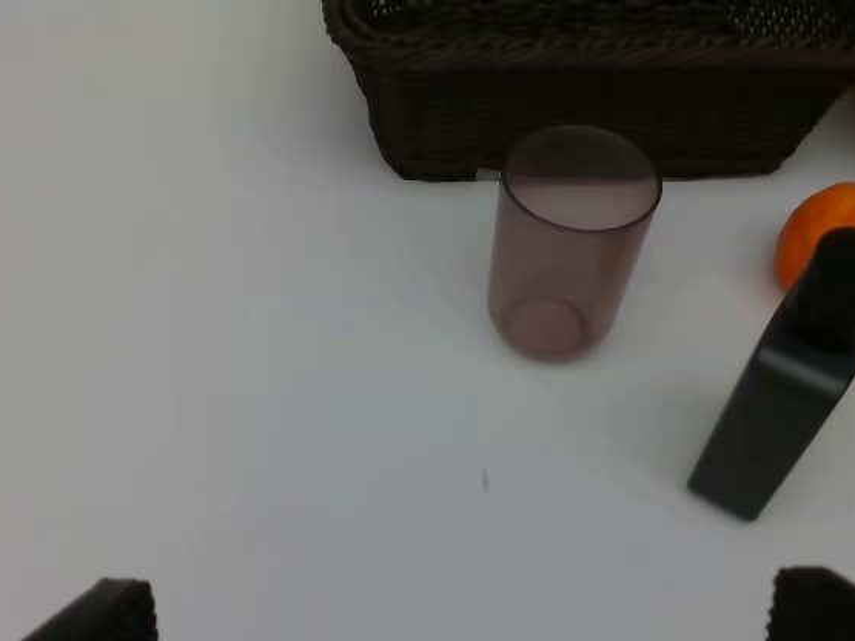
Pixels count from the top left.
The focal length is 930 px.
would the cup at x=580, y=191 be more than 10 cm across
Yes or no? no
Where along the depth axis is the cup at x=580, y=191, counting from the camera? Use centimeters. about 41 cm
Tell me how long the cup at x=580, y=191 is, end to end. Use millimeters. about 110 mm
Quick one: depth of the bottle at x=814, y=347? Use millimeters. about 338 mm
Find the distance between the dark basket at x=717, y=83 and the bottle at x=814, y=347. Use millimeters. about 182 mm
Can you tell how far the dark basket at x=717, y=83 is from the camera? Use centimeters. about 46 cm
